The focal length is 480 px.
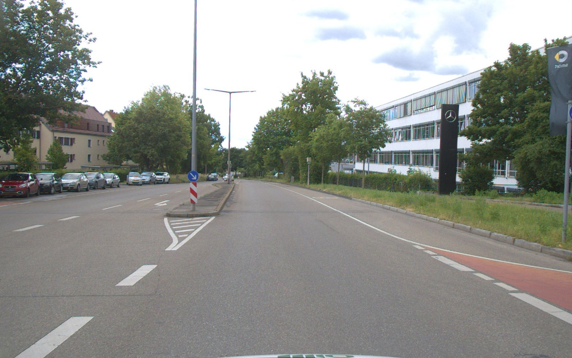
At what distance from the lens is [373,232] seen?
42.8 feet

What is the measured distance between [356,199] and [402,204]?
6.31m

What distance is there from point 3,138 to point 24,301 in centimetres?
3023

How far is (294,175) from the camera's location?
67602 millimetres

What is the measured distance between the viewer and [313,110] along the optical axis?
56.5 meters

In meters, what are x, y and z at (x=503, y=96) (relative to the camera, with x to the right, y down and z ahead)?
(15.39, -5.48, 34.83)

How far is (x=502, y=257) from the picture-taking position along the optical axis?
30.4ft

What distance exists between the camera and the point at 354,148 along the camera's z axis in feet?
110

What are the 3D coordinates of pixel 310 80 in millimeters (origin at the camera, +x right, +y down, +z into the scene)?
(2352, -10863, 57277)

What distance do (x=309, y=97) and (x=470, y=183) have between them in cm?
2353

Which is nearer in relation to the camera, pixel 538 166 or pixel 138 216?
pixel 138 216

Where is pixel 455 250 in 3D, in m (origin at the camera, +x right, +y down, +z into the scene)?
(3.50, 1.49, 10.19)

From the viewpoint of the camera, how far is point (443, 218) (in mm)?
15289

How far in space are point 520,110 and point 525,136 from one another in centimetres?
290

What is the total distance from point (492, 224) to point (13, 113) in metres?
32.3

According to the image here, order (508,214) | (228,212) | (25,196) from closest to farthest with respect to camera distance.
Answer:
(508,214) < (228,212) < (25,196)

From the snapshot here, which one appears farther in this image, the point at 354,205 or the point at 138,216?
the point at 354,205

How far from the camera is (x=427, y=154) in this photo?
66.8 meters

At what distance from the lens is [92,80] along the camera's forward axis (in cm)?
3217

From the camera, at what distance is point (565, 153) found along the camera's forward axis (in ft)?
86.8

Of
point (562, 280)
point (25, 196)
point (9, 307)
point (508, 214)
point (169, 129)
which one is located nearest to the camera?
point (9, 307)

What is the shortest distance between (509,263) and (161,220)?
11008 millimetres

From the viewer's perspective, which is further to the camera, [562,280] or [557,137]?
[557,137]
